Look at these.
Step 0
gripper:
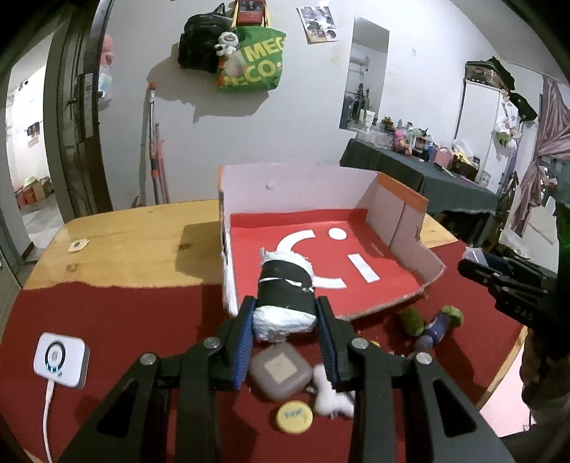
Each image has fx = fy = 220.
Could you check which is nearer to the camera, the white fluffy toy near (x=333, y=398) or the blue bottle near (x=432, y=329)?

white fluffy toy

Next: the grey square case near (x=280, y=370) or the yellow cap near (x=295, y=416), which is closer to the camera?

yellow cap

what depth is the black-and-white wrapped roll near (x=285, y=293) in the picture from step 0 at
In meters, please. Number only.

0.113

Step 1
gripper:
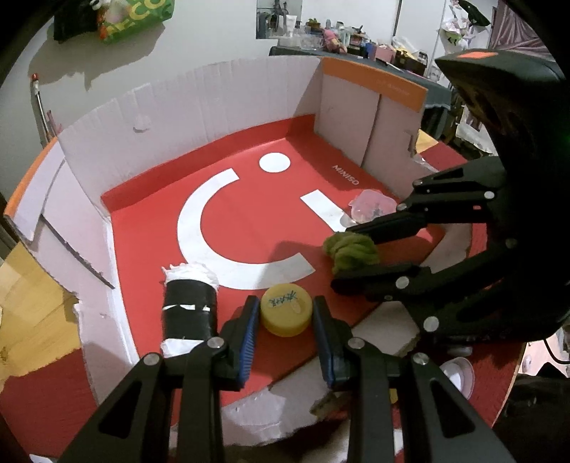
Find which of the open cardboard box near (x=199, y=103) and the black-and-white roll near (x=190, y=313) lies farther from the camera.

open cardboard box

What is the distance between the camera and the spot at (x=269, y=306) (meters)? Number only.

0.114

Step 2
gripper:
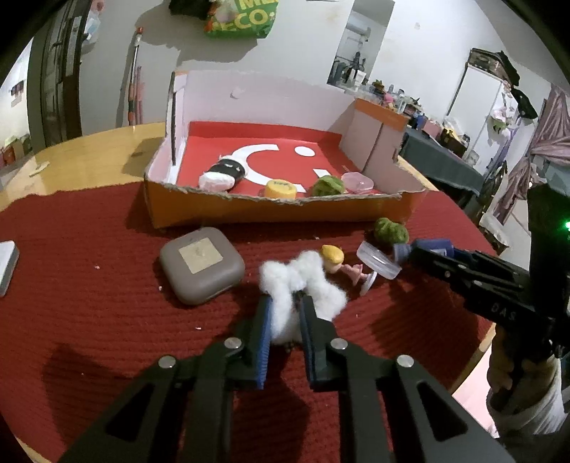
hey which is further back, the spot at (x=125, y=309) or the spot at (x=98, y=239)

spot at (x=98, y=239)

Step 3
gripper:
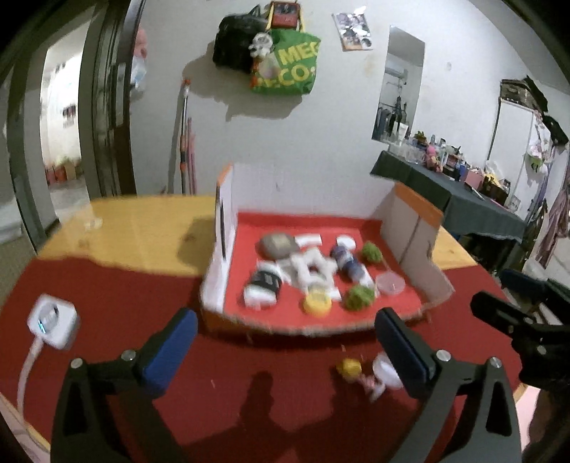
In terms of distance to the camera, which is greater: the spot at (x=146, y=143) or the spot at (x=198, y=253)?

spot at (x=146, y=143)

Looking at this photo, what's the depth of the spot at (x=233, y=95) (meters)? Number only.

0.952

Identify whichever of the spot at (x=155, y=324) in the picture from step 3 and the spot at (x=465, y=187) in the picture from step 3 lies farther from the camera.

spot at (x=465, y=187) in the picture from step 3

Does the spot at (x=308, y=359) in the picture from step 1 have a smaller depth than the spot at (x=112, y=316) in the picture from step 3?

Yep.

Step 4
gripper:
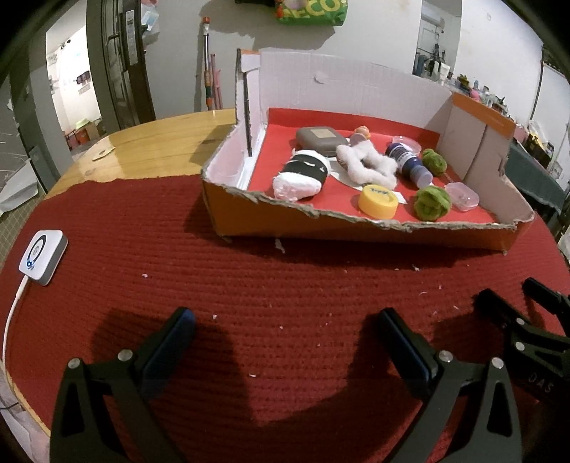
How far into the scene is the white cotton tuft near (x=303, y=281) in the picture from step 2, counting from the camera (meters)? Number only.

0.131

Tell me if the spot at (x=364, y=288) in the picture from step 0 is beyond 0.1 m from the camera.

Yep.

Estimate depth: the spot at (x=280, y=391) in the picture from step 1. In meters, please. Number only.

0.093

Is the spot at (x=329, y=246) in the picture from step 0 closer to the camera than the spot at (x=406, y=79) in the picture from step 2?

Yep.

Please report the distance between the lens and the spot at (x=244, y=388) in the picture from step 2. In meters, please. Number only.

0.064

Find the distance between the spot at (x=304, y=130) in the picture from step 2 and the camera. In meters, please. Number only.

0.320

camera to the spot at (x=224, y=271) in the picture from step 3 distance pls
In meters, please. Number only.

0.268

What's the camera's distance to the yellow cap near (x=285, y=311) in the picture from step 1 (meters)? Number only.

0.113

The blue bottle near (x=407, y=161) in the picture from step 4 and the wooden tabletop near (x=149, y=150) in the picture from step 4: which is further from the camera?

wooden tabletop

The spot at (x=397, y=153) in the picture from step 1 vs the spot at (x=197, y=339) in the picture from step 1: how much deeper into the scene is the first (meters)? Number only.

0.076

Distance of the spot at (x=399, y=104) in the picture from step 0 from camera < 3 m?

Yep.

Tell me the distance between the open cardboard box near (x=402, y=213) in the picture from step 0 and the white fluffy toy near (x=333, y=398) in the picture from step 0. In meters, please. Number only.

0.284

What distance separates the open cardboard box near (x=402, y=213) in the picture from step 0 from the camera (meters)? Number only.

0.311

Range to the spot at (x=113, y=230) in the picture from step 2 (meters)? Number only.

0.141

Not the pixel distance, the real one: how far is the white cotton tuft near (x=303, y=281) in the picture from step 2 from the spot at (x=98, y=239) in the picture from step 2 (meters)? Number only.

0.167

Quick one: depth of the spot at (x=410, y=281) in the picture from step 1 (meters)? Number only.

0.094

